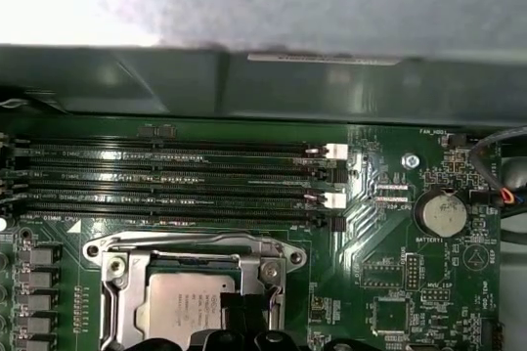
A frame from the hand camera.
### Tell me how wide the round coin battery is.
Approximately 2.3 centimetres.

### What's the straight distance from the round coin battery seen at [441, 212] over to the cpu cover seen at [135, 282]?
Approximately 14.1 centimetres.

